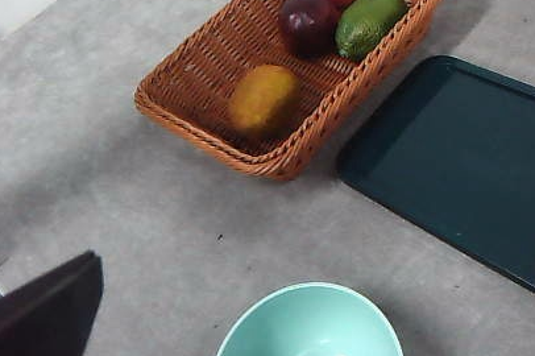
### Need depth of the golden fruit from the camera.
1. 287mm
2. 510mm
2

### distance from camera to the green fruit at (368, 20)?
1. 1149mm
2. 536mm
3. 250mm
2

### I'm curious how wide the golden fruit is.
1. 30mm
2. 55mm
2

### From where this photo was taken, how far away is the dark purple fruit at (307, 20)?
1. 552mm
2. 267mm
1

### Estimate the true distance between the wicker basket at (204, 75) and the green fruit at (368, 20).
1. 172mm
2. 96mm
1

